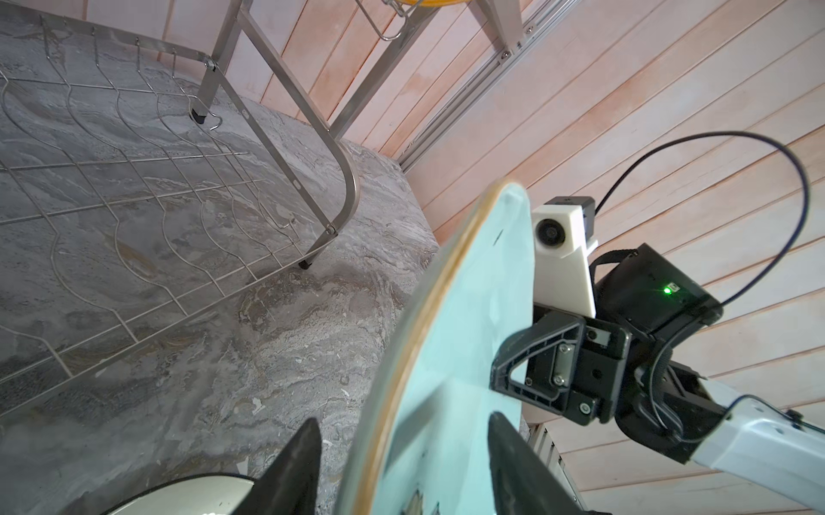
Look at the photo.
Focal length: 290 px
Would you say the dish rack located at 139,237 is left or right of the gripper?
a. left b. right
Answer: a.
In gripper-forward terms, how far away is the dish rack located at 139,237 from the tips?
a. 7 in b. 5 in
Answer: a.
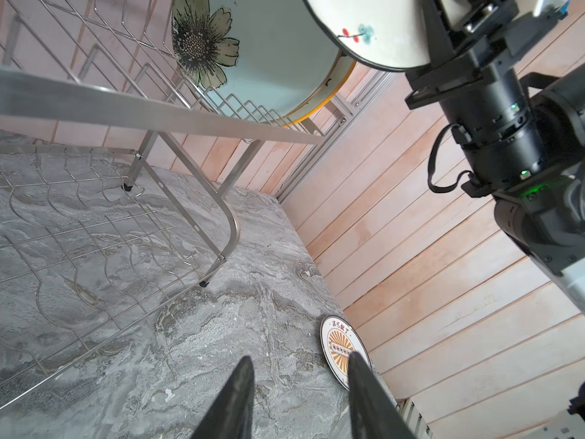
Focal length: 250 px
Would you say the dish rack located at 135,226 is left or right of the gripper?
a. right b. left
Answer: b.
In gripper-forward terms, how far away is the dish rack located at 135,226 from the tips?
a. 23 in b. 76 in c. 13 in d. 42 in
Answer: c.
